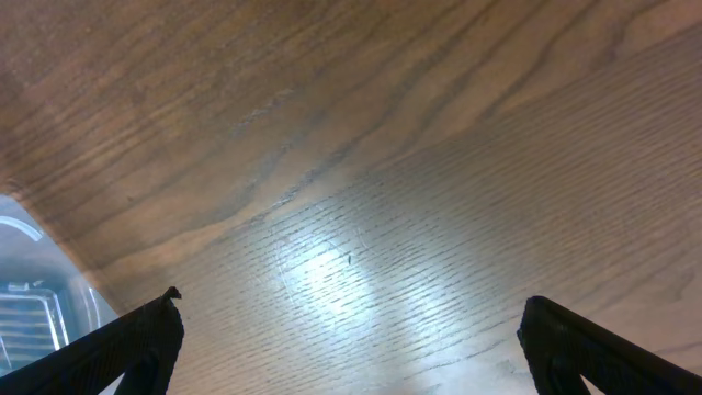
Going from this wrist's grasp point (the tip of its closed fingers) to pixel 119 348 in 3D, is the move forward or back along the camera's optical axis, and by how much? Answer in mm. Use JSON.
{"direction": "back", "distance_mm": 22}

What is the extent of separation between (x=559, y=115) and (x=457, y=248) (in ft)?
0.329

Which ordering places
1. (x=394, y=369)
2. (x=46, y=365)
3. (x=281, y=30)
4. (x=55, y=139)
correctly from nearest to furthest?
(x=46, y=365) → (x=281, y=30) → (x=55, y=139) → (x=394, y=369)

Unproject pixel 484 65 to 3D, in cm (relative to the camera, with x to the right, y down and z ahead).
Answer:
(7.5, -7.2, 19.5)

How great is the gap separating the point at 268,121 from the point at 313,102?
29 mm

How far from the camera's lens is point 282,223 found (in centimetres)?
23.1

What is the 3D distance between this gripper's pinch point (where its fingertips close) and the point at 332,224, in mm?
138

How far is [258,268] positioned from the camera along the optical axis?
24.3 centimetres

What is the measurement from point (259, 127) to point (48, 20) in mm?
124

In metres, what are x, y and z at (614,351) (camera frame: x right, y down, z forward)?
(0.049, 0.029, 0.065)

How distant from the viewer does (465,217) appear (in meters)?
0.228

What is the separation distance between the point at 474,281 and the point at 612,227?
0.094 meters

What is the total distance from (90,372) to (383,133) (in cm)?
17.4

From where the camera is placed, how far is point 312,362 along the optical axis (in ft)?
0.894

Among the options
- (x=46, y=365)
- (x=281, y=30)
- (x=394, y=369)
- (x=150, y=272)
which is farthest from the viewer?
(x=394, y=369)

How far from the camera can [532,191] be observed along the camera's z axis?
0.725 ft

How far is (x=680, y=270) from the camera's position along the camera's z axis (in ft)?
0.784

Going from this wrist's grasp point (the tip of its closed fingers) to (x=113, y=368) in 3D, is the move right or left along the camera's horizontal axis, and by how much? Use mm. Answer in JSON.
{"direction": "left", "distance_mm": 48}

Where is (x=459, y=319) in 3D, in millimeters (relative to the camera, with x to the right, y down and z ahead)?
(80, 89, 256)

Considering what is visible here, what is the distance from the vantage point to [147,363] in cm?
8.5

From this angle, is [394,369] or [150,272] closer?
[150,272]

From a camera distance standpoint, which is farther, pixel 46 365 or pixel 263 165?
pixel 263 165

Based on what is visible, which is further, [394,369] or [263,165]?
[394,369]

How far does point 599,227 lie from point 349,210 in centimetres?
16.3

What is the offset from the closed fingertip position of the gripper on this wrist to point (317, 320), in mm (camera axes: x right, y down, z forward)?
(-22, 56, 164)

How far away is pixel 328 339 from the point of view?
0.866 feet

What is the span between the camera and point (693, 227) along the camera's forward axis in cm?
22.8
